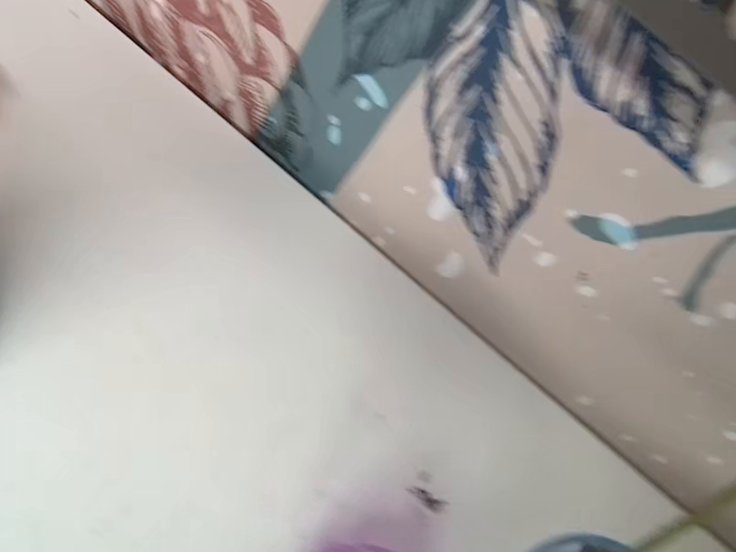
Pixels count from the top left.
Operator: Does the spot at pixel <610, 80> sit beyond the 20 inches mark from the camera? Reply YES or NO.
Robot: NO
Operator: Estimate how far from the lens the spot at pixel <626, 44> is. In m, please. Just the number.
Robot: 0.368
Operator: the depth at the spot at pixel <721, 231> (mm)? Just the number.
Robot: 423
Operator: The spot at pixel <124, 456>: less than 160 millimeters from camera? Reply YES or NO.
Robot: NO
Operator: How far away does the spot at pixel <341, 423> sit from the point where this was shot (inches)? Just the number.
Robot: 18.2
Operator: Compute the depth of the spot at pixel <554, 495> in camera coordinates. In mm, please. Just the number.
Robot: 529
